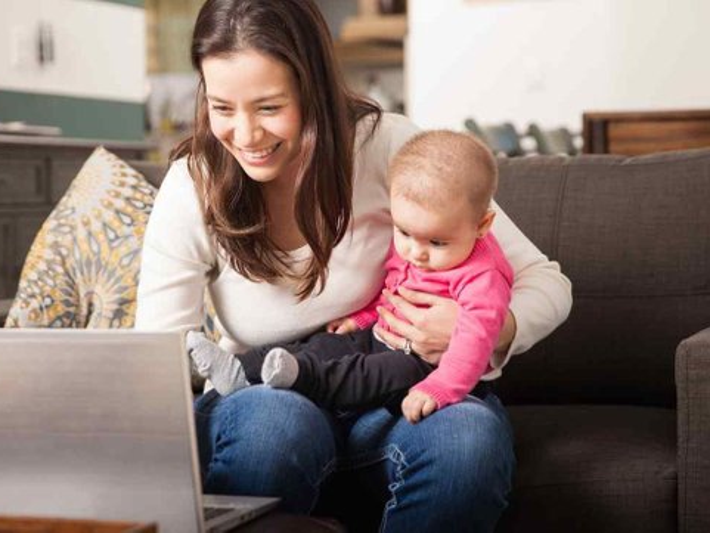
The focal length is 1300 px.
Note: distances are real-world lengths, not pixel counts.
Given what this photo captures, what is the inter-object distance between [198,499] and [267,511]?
0.20 meters

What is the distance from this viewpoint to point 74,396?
1.29 m

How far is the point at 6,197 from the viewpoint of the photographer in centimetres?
400

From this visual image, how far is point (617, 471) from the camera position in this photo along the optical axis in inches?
74.3

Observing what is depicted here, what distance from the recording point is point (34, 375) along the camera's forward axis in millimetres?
1296

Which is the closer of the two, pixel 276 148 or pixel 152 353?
pixel 152 353

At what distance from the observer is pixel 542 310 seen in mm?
1856

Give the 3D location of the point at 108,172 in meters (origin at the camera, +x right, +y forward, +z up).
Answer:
(-0.46, 2.42, 0.18)

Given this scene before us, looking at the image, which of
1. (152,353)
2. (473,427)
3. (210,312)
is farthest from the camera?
(210,312)

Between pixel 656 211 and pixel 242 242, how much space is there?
83 centimetres

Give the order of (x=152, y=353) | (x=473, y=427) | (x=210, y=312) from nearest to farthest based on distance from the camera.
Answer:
1. (x=152, y=353)
2. (x=473, y=427)
3. (x=210, y=312)

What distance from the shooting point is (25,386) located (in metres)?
1.30

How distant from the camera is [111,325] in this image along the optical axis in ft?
7.50

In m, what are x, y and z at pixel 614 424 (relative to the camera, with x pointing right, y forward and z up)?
(0.41, 2.09, -0.25)

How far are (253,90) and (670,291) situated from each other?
927 mm

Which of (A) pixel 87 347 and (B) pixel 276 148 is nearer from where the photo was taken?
(A) pixel 87 347

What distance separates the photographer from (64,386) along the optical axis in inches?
50.8

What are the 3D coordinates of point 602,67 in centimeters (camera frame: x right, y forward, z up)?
(142, 753, 114)

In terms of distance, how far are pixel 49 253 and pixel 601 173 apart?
1008 mm

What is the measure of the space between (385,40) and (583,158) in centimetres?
672

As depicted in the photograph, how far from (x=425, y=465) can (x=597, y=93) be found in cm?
616

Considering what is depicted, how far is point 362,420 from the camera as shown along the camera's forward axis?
180cm
